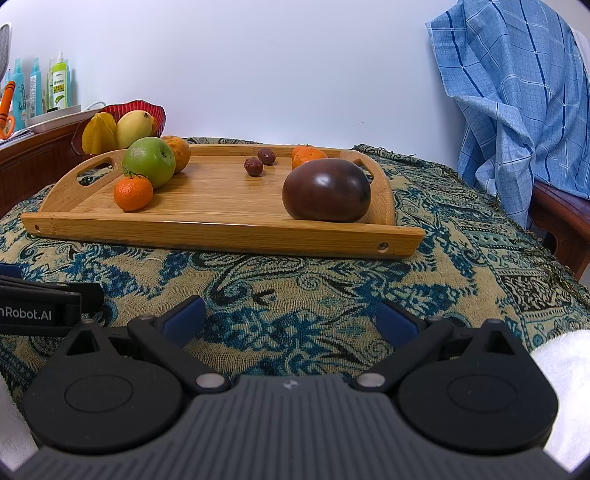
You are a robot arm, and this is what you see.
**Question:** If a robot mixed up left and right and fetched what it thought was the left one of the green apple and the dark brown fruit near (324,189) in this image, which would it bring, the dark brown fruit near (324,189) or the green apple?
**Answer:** the dark brown fruit

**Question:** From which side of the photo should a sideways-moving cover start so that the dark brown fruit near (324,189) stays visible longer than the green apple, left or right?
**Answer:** left

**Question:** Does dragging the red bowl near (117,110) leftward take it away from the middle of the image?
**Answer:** yes

